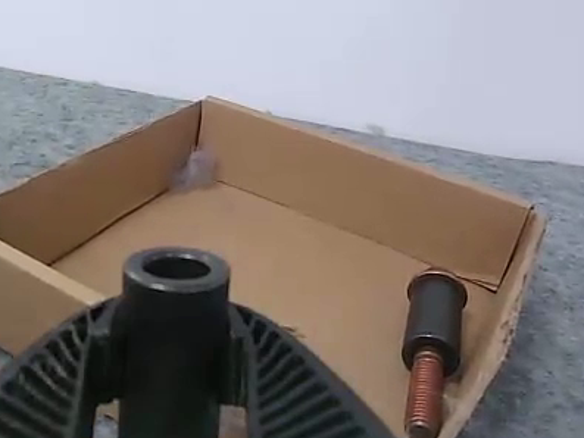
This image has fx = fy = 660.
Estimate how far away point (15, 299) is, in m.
0.197
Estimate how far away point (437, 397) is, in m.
0.185
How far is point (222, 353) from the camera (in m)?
0.118
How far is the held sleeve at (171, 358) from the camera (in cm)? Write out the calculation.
Physical size ≈ 1.8 cm
Edge pixels: (122, 357), (226, 361)
Size in the image = √((226 − 122)² + (361 − 357)²) = 104 px
Depth = focal length × physical size ÷ size in the image = 660 × 1.8 ÷ 104 = 11.4 cm
